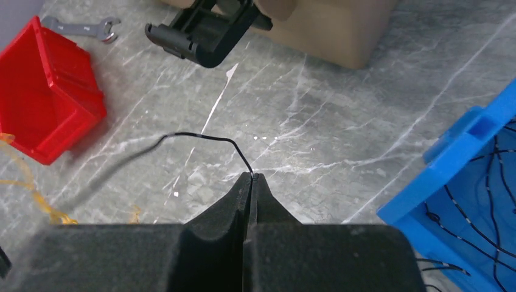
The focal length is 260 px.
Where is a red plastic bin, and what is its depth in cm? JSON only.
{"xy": [52, 109], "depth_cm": 44.3}
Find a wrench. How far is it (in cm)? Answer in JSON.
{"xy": [97, 30], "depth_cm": 43.7}
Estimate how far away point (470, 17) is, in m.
0.236
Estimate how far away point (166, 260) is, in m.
0.031
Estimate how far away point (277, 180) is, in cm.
27.6
